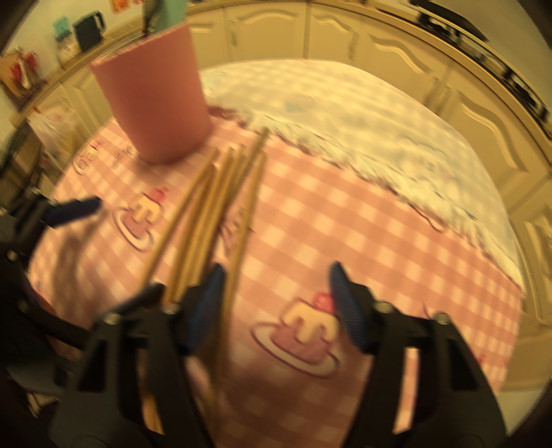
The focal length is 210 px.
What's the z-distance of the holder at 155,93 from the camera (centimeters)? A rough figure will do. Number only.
11

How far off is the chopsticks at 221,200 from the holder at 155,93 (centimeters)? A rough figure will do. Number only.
9

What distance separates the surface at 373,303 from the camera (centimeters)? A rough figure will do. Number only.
8

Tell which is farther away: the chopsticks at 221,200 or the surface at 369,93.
surface at 369,93

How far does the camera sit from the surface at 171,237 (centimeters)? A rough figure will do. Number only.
13

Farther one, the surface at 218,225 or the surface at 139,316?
surface at 218,225

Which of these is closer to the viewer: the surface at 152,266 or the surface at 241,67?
surface at 152,266

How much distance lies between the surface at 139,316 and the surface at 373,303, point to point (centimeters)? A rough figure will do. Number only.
10

